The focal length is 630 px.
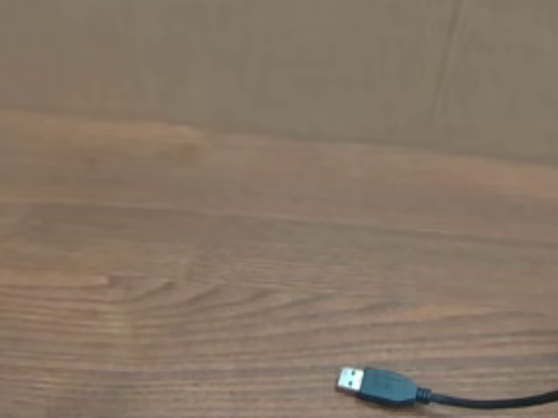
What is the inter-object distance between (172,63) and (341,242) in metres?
0.25

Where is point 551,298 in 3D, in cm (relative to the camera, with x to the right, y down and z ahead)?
(18.5, 6.1, 42.2)

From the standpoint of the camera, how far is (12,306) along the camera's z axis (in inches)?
14.49

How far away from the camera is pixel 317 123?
619mm

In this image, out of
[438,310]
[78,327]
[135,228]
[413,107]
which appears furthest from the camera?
[413,107]

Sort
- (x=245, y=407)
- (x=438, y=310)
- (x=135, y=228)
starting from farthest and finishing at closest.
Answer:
1. (x=135, y=228)
2. (x=438, y=310)
3. (x=245, y=407)

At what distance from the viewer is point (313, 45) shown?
584 millimetres

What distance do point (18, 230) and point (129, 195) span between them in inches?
3.48

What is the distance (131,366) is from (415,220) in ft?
0.85

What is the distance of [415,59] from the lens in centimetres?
58.9

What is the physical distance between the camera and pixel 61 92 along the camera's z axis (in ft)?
1.99

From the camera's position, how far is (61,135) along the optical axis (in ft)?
1.89

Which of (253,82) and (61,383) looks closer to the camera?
(61,383)

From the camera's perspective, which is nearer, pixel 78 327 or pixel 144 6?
pixel 78 327

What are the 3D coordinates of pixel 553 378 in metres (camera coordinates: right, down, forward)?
(0.157, 0.097, 0.355)

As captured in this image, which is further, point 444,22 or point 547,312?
point 444,22

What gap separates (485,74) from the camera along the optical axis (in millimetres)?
595

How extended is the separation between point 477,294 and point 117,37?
38.7 centimetres

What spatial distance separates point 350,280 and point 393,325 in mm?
49

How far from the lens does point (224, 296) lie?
0.39 metres

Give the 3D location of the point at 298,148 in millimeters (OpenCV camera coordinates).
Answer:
(19, -57, 600)

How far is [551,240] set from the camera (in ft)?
1.61

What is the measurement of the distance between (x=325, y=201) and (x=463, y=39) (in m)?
0.21
